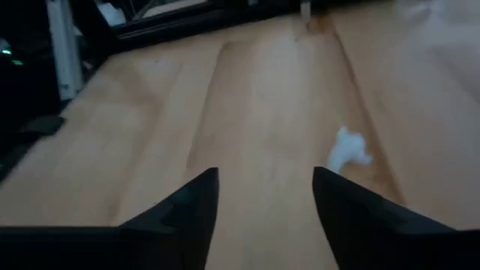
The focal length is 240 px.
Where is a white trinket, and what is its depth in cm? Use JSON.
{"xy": [348, 148], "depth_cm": 16.2}
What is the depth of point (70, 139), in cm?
25.5
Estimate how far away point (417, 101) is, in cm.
17.5
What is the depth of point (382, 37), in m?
0.24
